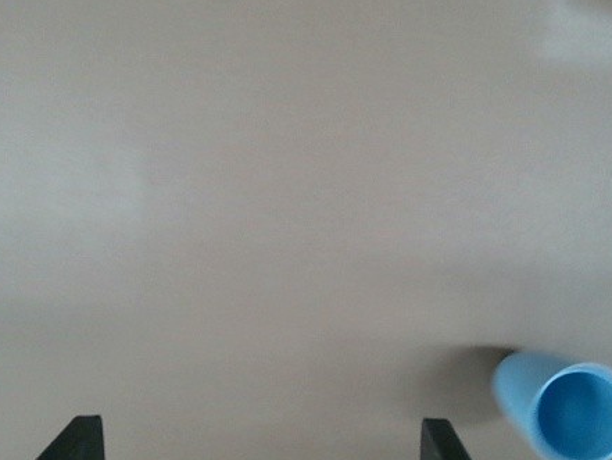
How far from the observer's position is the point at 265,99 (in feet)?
1.597

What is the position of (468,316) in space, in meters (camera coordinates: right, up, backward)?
(0.149, -0.079, -0.496)

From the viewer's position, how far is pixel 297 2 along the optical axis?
48.8cm

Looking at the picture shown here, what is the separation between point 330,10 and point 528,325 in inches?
13.38

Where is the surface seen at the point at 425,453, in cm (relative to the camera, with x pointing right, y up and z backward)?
(3.2, -6.0, -14.4)

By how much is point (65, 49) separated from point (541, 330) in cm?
50.3

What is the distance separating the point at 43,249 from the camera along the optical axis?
479 millimetres

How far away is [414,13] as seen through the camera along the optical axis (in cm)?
49.2

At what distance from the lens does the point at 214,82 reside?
19.09 inches

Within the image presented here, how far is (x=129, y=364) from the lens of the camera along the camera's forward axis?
1.583 ft

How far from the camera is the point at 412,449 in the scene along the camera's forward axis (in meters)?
0.494

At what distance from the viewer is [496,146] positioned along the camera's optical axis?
0.496 metres

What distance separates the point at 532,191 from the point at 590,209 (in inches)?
2.27

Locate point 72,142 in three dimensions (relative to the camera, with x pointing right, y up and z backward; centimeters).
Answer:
(-21.0, 7.9, -48.0)

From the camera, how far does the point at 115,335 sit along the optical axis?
1.581 ft

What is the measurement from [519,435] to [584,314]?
12.8cm

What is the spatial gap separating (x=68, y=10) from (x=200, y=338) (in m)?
0.317

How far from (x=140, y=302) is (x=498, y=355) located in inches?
13.10
